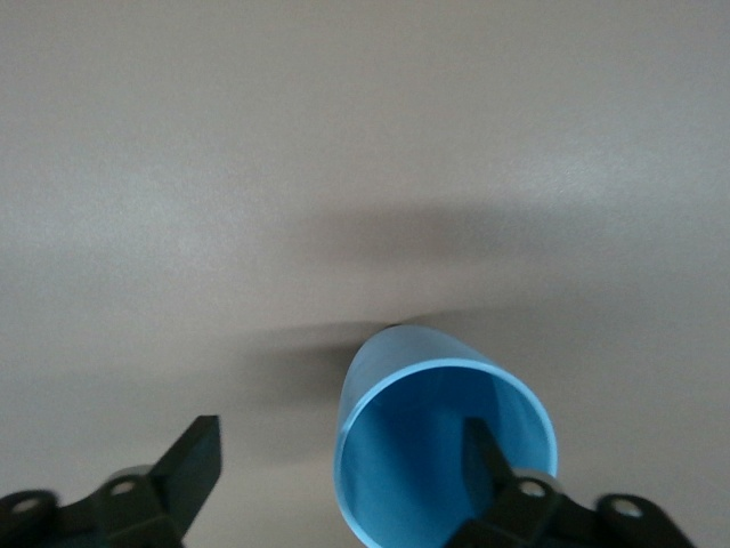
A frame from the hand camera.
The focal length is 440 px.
Roughly how far is the cup at (434, 480) from pixel (27, 435) in the actual scene (millimeters)?
212 millimeters
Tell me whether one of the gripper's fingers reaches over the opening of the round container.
Yes, the right one does.
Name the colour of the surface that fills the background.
Grey
depth of pixel (455, 385)
Report lengths in millimeters.
225 millimeters
Which of these is closer to the viewer: the cup at (434, 480) or pixel (592, 353)?
The cup at (434, 480)
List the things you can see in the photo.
A blue cup, two black gripper fingers and a plain surface
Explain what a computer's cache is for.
A cache keeps frequently used data close at hand so the computer can get to it faster.
